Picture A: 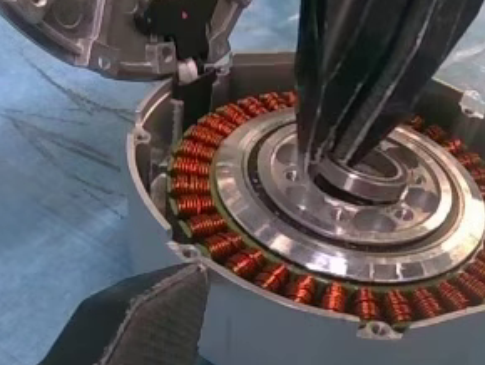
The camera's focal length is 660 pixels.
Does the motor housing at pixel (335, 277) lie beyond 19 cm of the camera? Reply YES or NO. NO
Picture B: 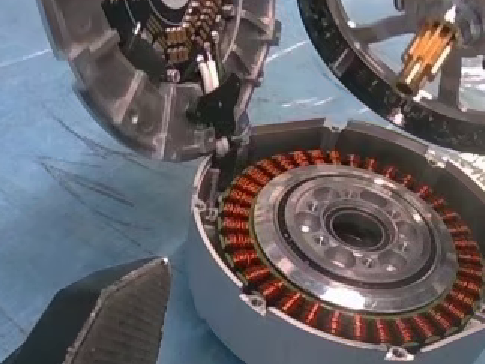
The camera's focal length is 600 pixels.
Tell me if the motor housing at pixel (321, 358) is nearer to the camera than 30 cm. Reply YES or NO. YES
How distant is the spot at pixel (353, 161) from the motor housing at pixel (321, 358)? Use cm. 7.5 cm
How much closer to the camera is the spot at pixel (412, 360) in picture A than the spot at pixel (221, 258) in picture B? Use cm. 3.4 cm
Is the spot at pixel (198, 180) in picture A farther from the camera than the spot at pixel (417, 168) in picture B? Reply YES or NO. NO
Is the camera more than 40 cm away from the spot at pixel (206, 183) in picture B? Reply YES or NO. NO
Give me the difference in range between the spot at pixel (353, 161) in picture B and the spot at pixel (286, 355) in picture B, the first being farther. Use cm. 5.3 cm
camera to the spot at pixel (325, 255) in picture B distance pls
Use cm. 14.6 cm
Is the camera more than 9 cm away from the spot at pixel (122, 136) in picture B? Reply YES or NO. YES
